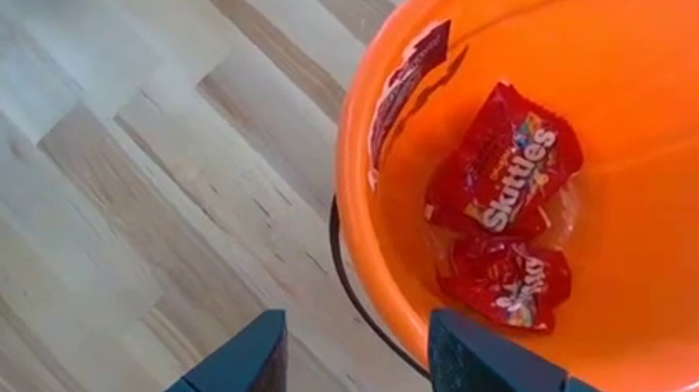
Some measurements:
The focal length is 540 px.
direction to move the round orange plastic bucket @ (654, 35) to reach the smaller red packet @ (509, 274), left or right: left
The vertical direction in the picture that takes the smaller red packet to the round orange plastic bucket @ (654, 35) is up.
